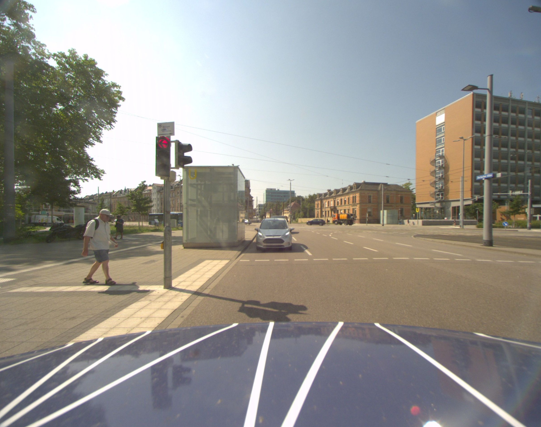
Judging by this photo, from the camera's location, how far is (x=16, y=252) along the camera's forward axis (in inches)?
375

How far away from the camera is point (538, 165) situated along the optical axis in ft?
213

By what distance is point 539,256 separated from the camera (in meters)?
8.10

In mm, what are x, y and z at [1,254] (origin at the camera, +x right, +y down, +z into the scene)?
(-11750, 1823, 8963)

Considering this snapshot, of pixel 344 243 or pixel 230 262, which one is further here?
pixel 344 243

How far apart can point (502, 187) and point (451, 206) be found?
14.2 m

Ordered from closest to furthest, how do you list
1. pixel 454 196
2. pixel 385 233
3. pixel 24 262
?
pixel 24 262 < pixel 385 233 < pixel 454 196

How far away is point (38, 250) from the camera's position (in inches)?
396

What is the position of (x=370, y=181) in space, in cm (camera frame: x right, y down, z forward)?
(3391, -1068, 6950)

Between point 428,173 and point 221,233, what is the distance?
86379 mm

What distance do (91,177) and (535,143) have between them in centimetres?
11466

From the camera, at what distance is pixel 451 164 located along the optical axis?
213 ft

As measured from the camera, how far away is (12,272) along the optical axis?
6392 millimetres

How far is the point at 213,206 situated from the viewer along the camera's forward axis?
411 inches

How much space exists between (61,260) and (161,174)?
7.85 m

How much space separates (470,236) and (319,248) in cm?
1858

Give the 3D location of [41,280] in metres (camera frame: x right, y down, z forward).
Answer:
(-6.42, 1.89, 5.71)

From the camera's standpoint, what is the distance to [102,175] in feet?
89.0

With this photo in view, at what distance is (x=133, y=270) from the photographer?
21.9 feet

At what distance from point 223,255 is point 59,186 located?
49.8 ft

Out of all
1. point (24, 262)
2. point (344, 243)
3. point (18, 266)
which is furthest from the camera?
point (344, 243)

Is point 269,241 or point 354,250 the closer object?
point 269,241

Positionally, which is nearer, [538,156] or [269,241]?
[269,241]
